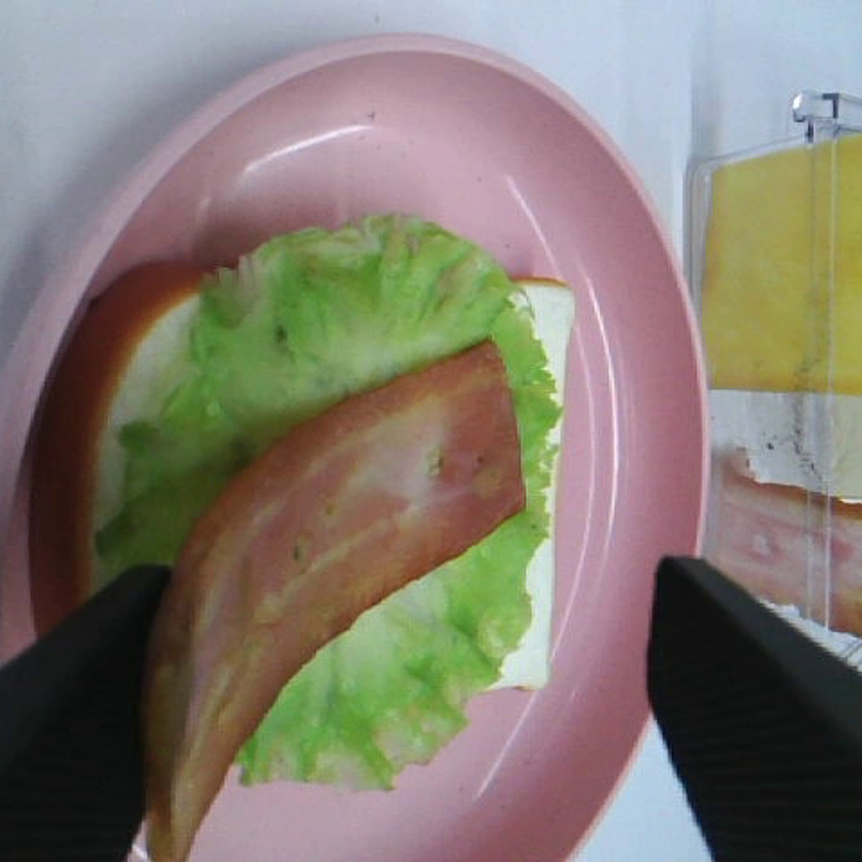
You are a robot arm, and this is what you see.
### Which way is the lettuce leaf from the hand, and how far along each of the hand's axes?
Left: 0.6 inches, then up: 1.1 inches, then forward: 2.3 inches

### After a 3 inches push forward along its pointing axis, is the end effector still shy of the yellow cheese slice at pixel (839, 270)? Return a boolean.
True

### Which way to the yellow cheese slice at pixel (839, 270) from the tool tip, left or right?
Right

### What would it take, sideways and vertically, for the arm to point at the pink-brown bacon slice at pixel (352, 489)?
Left: 0.4 inches, then up: 0.3 inches

